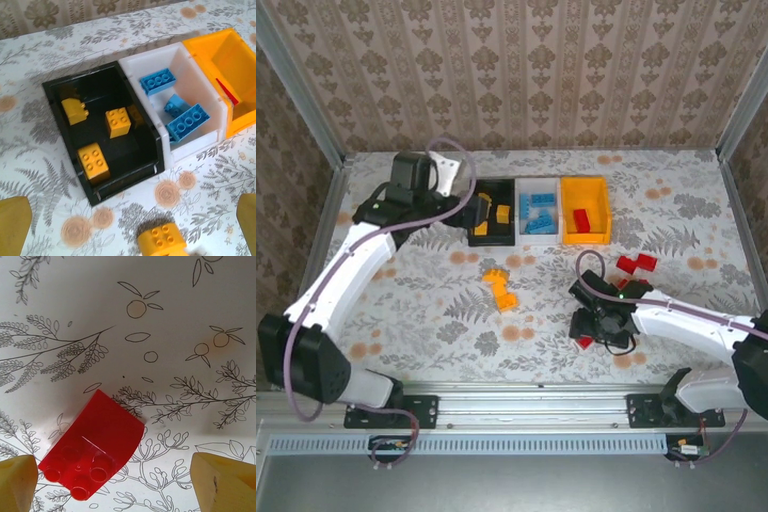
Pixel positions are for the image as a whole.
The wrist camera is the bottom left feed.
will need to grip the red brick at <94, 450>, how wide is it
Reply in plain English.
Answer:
The red brick at <94, 450> is roughly 3.2 cm across.
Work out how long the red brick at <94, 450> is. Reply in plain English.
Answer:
Judging from the image, the red brick at <94, 450> is about 5.0 cm long.
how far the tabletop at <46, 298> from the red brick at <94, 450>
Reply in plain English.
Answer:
In the real scene, the tabletop at <46, 298> and the red brick at <94, 450> are separated by 7.5 cm, point to point.
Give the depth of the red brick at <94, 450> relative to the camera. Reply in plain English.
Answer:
The distance between the camera and the red brick at <94, 450> comes out to 10.1 cm.
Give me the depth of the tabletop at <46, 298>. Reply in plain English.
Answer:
Seen from the camera, the tabletop at <46, 298> lies at a depth of 9.6 cm.
